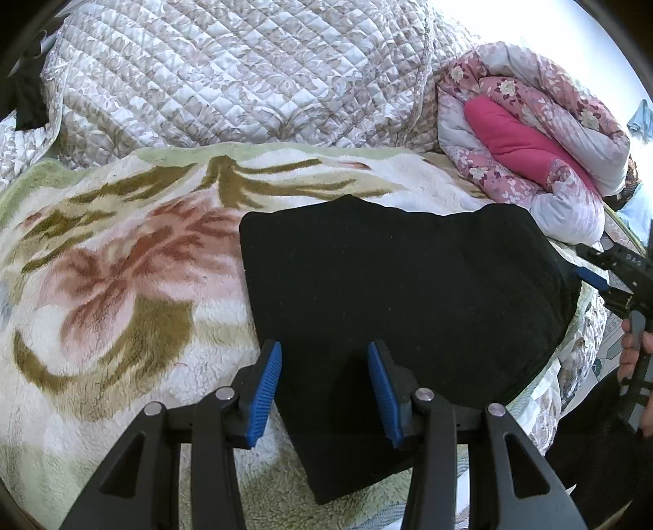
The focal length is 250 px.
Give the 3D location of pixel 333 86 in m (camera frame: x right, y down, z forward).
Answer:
(0.020, -0.360, 0.363)

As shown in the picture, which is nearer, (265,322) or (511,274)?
(265,322)

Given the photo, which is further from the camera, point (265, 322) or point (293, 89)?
point (293, 89)

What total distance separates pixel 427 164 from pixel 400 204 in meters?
0.182

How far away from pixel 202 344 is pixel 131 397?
0.054 meters

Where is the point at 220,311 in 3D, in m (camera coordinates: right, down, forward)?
(-0.063, 0.019, 0.144)

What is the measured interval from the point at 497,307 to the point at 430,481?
179 mm

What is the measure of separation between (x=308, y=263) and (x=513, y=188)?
0.453m

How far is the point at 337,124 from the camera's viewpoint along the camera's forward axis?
43.2 centimetres

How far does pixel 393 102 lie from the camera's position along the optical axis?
1.421 feet

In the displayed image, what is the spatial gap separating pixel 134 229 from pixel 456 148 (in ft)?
2.088

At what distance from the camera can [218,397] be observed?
0.238 feet

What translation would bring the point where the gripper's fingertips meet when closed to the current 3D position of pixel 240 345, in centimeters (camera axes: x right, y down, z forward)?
(-4.6, 0.2, 0.1)

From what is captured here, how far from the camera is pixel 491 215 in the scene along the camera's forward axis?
267 millimetres

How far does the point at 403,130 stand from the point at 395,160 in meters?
0.160

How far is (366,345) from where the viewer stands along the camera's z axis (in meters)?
0.140

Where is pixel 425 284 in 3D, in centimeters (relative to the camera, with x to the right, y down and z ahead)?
(7.8, 0.3, 17.8)

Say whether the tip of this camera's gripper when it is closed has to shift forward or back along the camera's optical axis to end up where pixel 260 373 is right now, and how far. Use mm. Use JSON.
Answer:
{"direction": "back", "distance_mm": 39}

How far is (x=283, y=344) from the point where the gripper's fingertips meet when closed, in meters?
0.021

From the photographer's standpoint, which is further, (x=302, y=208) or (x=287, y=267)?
(x=302, y=208)

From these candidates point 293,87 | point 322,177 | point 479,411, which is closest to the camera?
point 479,411

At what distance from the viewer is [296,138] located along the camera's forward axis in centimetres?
42.3

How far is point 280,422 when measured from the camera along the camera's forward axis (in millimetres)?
106

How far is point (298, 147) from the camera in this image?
1.209 ft

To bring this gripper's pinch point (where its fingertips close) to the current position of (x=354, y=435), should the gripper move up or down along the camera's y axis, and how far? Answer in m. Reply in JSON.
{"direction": "down", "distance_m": 0.041}

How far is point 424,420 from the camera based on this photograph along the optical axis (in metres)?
0.066

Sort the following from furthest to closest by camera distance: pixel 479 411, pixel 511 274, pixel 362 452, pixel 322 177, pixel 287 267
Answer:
pixel 322 177
pixel 511 274
pixel 287 267
pixel 362 452
pixel 479 411
